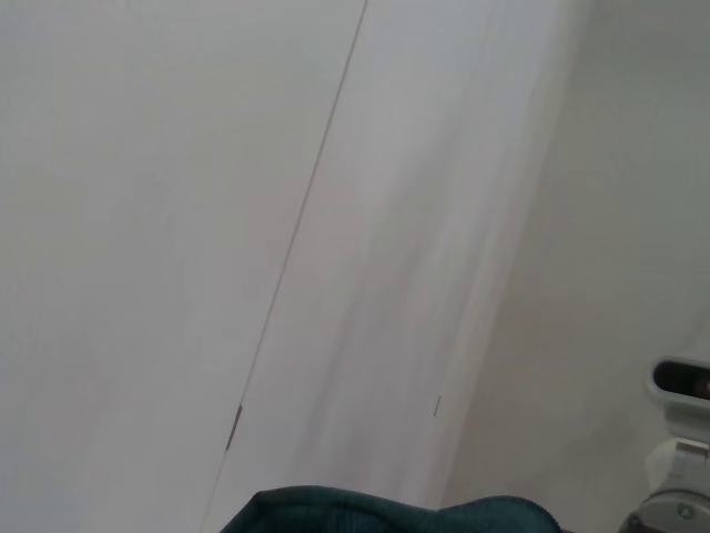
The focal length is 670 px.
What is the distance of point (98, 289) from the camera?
415 millimetres

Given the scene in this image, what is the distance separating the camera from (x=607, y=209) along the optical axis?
1.424 m

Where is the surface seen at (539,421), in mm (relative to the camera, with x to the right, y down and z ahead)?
(397, 314, 1407)

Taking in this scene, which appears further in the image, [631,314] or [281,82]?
[631,314]

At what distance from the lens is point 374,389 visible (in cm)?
88.5

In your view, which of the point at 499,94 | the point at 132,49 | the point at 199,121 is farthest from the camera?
the point at 499,94

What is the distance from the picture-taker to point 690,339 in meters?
1.335

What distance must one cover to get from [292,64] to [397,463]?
2.364 ft

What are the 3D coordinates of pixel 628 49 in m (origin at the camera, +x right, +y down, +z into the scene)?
(0.600, -0.471, 1.459)

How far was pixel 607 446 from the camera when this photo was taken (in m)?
1.356

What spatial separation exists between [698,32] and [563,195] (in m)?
0.430

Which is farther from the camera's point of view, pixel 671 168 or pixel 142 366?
pixel 671 168

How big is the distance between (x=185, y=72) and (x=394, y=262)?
44.6 cm

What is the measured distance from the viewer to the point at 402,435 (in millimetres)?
1052

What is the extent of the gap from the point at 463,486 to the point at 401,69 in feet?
3.316

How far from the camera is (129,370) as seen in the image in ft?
1.505

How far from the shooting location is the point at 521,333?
144.7 cm

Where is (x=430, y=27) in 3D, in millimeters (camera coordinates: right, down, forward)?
(92, -267, 749)

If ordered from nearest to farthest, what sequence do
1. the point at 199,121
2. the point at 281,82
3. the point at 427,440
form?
the point at 199,121
the point at 281,82
the point at 427,440

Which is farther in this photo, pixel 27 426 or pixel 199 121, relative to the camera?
pixel 199 121

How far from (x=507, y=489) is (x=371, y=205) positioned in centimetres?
90.8

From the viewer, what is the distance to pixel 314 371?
71.4cm

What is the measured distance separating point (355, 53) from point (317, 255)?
0.624ft
